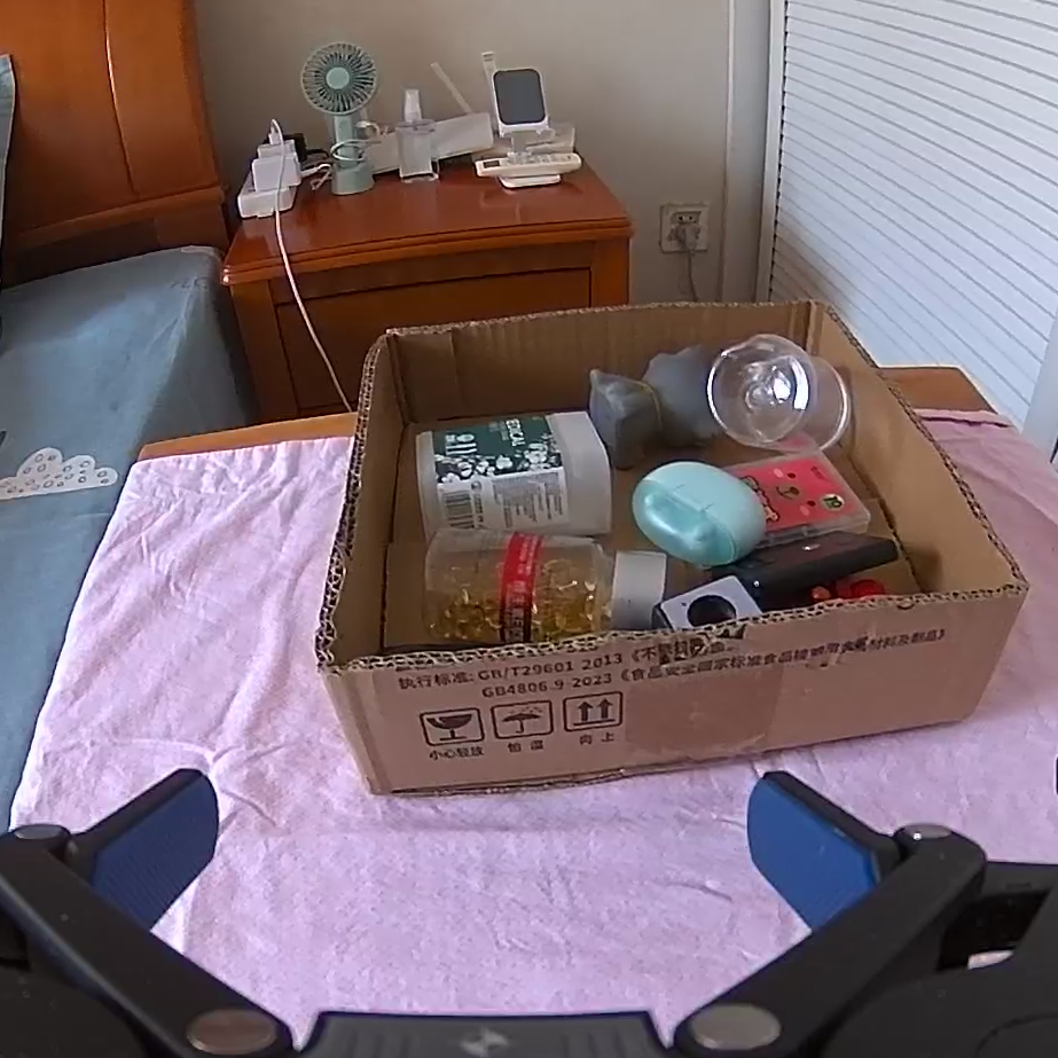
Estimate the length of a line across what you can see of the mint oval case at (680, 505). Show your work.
Physical size: about 5.6 cm
Endpoints: (638, 482), (753, 546)
Apparent size = sqrt((753 - 638)^2 + (546 - 482)^2) = 132 px
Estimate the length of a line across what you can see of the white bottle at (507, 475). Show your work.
Physical size: about 8.3 cm
Endpoints: (416, 476), (611, 474)
Apparent size = sqrt((611 - 416)^2 + (476 - 474)^2) = 195 px
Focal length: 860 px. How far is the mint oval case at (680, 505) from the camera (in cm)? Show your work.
Depth = focal length * physical size / apparent size = 860 * 5.6 / 132 = 36.5 cm
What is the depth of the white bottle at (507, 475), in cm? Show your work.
Depth = focal length * physical size / apparent size = 860 * 8.3 / 195 = 36.6 cm
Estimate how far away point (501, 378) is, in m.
0.464
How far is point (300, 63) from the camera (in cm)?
105.7
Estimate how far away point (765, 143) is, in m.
1.196
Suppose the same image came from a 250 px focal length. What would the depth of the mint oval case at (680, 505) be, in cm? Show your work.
Depth = focal length * physical size / apparent size = 250 * 5.6 / 132 = 10.6 cm
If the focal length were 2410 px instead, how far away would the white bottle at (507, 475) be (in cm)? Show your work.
Depth = focal length * physical size / apparent size = 2410 * 8.3 / 195 = 102.6 cm
